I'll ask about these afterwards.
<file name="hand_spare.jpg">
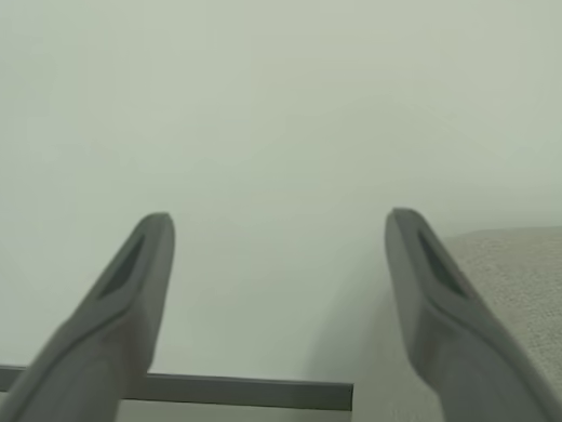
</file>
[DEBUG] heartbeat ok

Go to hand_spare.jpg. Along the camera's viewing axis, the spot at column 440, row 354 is 8 cm out.
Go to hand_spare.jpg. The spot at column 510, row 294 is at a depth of 36 cm.
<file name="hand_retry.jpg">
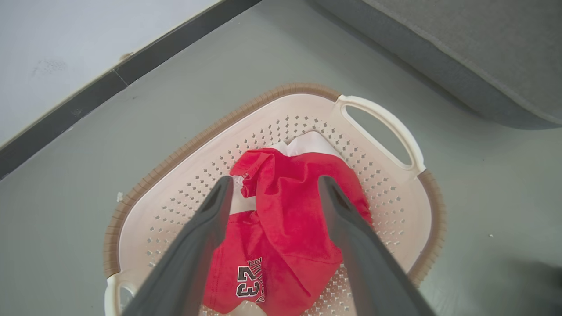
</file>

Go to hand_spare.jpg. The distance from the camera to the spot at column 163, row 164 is 50 cm.
